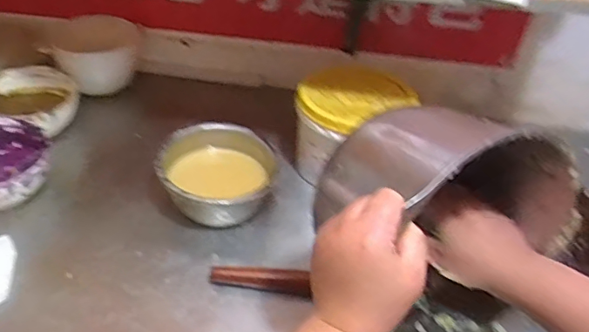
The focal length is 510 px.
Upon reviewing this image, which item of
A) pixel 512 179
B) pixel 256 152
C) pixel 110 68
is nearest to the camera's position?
pixel 512 179

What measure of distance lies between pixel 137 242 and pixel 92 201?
12.7 centimetres

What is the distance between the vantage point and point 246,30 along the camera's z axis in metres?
1.132

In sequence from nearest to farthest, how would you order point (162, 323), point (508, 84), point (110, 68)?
point (162, 323)
point (110, 68)
point (508, 84)

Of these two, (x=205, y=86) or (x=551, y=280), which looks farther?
(x=205, y=86)

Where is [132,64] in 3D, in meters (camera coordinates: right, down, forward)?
(-0.362, -0.225, 1.100)

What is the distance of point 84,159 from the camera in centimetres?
96.0

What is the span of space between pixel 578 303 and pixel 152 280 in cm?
51.2

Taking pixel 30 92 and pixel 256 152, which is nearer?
pixel 256 152

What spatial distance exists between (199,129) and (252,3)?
0.376m

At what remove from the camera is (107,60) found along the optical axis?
105.8 cm

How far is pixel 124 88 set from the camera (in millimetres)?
1119

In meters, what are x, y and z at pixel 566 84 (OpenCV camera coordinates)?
(0.574, -0.173, 1.209)

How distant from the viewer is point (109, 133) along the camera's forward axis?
1031 millimetres

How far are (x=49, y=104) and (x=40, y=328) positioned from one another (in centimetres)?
53.6

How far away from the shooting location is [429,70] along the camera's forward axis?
1120mm

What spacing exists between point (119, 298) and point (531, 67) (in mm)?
946

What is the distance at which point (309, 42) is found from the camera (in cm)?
112.7

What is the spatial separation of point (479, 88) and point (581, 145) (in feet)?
0.831

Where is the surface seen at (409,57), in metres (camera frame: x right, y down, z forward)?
(0.233, -0.226, 1.127)

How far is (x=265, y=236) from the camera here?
32.01 inches

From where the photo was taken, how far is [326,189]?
522 mm
